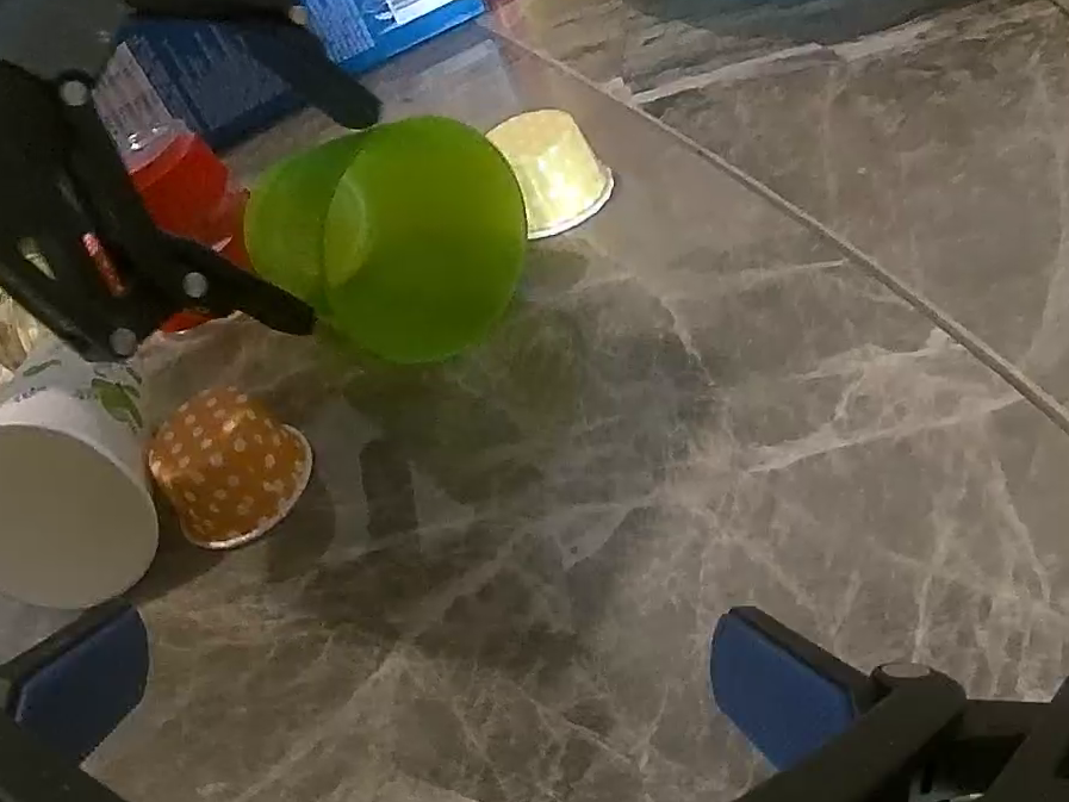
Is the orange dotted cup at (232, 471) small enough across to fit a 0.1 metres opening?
yes
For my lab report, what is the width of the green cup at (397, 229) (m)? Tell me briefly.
Something like 0.080 metres.
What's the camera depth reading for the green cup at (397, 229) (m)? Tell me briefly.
0.256 metres, roughly.
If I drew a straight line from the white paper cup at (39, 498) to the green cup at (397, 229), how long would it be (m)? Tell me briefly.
It comes to 0.132 metres.
